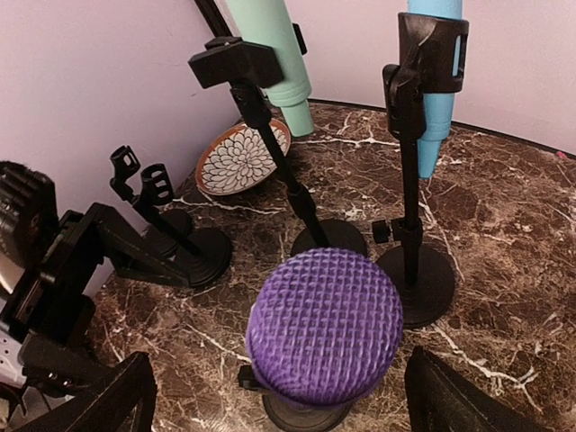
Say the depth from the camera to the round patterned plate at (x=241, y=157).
0.624 m
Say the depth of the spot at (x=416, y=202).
0.223 m
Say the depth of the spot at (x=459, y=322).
0.309 m
